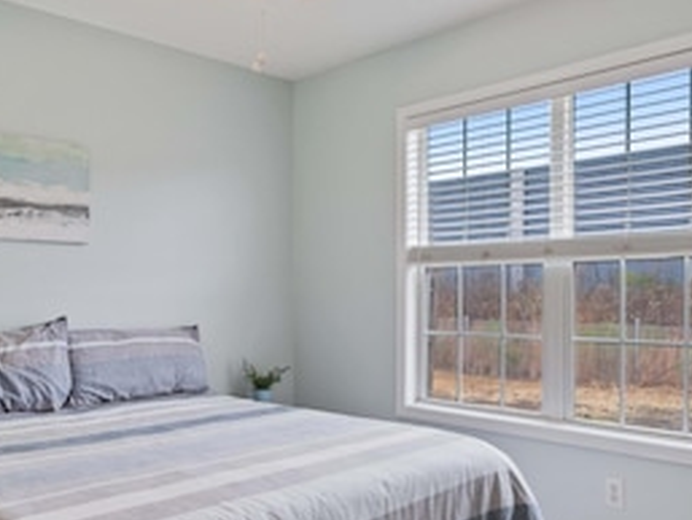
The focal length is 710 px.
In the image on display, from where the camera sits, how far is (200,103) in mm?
4159

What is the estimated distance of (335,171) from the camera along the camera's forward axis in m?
4.35

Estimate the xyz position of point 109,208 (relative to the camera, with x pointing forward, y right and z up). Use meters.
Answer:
(3.73, -1.25, 0.26)

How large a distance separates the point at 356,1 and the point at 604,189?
4.68 ft

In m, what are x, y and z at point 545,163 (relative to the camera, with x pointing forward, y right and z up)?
(3.40, 0.93, 0.45)

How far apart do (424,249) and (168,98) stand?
5.43ft

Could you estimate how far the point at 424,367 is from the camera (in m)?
3.92

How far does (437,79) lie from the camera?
3.81m

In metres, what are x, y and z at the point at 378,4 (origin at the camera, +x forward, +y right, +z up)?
(3.43, 0.14, 1.20)

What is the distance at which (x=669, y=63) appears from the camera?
2.96 m

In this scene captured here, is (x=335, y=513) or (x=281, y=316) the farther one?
(x=281, y=316)

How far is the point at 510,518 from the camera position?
2298 millimetres

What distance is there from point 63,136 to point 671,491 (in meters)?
3.21

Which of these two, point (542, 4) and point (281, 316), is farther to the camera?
point (281, 316)

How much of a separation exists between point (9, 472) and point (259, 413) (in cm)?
118

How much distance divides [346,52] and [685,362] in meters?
2.42

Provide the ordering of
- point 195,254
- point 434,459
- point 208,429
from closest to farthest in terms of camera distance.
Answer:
point 434,459 < point 208,429 < point 195,254

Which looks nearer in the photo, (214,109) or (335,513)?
(335,513)

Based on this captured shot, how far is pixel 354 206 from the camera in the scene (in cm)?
422

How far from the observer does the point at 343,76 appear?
14.2ft

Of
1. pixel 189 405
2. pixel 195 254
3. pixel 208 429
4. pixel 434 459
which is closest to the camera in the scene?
pixel 434 459

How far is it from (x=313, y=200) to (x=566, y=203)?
5.54ft

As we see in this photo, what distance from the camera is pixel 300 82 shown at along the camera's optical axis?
4.62m
